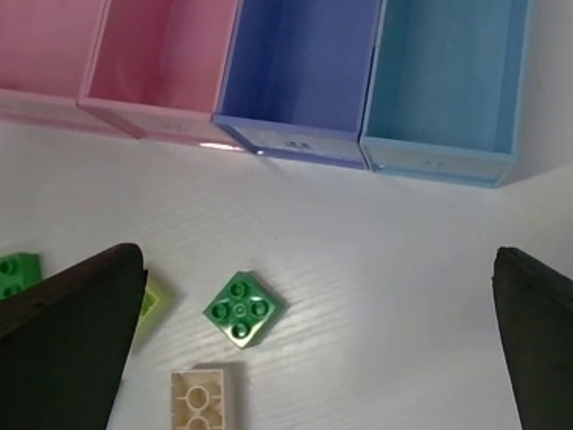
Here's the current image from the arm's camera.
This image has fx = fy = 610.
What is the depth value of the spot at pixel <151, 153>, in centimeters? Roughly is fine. 39 centimeters
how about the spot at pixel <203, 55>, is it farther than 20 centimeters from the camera yep
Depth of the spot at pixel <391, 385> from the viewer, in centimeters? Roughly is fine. 34 centimeters
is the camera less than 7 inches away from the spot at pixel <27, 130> nope
